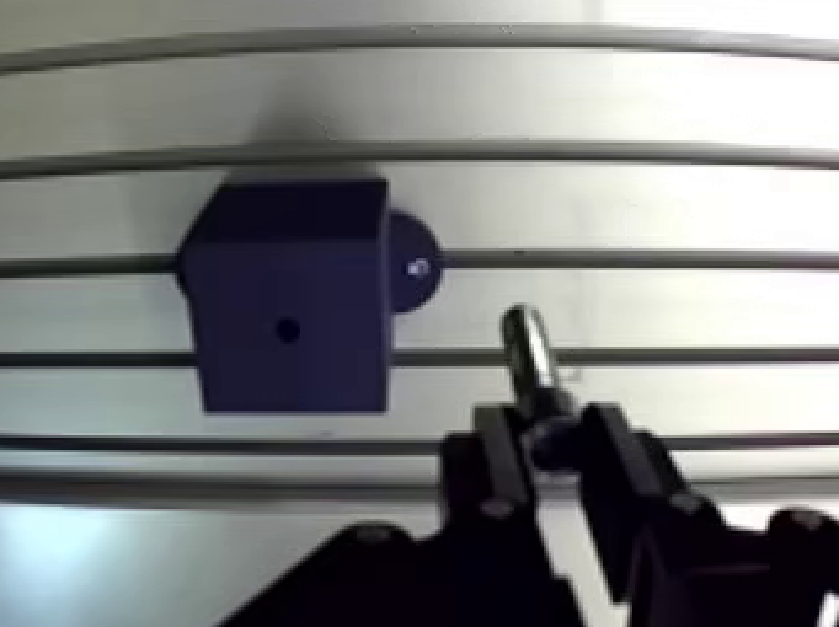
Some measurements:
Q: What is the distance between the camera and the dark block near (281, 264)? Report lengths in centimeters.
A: 34.6 cm.
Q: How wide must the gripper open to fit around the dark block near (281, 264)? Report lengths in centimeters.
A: 7.6 cm.
